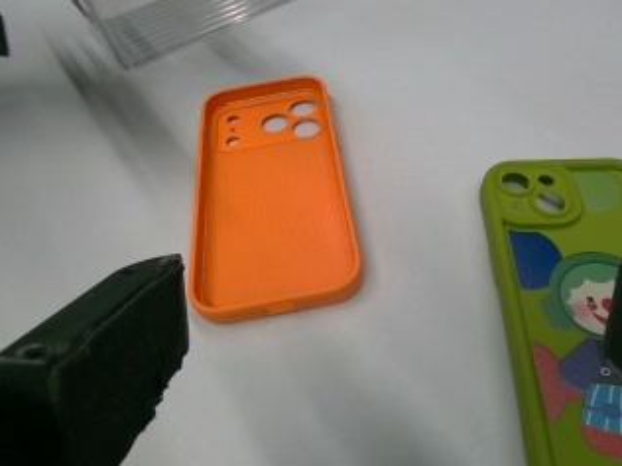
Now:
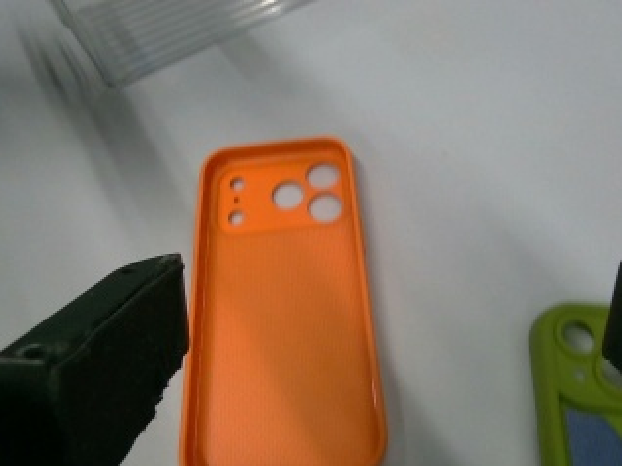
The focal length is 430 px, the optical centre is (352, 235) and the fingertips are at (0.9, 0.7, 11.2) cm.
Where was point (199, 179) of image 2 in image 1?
[201, 116]
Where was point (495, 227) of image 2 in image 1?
[448, 129]
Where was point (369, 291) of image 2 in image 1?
[343, 177]
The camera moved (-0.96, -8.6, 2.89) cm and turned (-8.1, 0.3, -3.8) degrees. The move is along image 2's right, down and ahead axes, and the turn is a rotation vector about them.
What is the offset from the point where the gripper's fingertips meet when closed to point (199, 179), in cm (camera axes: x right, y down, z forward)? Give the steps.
Same point in image 1: (201, 116)
Lens distortion: small
With the camera's turn undone = (201, 116) rotated by (8.1, -0.3, 3.8) degrees = (201, 37)
Disparity in y = 37 − 179 = -142 px
Pixels from centre = 37 − 235 = -198 px
Depth = (focal length × move down − pixels from centre × move ahead) / disparity = (430 × (-8.6) − (-198) × 2.89) / (-142) = (-3698 − (-572.22)) / (-142) = -3125.78 / (-142) = 22.0 cm
Right of the camera = (x − centre x) × depth / focal length = (199 − 352) × 22.0 / 430 = -7.8 cm
Down from the camera = (y − centre y) × depth / focal length = (179 − 235) × 22.0 / 430 = -2.9 cm
From the fingertips = (right, down, depth) − fingertips = (-7.8, -2.9, 22.0) − (0.9, 0.7, 11.2) = (-8.7, -3.6, 10.8) cm
If I closed now, would that point be between the fingertips? no
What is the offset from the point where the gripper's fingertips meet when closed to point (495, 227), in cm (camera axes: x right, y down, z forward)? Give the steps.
Same point in image 1: (448, 129)
Lens distortion: small
With the camera's turn undone = (448, 129) rotated by (8.1, -0.3, 3.8) degrees = (459, 69)
Disparity in y = 69 − 227 = -158 px
Pixels from centre = 69 − 235 = -166 px
Depth = (focal length × move down − pixels from centre × move ahead) / disparity = (430 × (-8.6) − (-166) × 2.89) / (-158) = (-3698 − (-479.74)) / (-158) = -3218.26 / (-158) = 20.4 cm
Right of the camera = (x − centre x) × depth / focal length = (495 − 352) × 20.4 / 430 = 6.8 cm
Down from the camera = (y − centre y) × depth / focal length = (227 − 235) × 20.4 / 430 = -0.4 cm
From the fingertips = (right, down, depth) − fingertips = (6.8, -0.4, 20.4) − (0.9, 0.7, 11.2) = (5.9, -1.1, 9.2) cm
If I closed now, would that point be between the fingertips? no
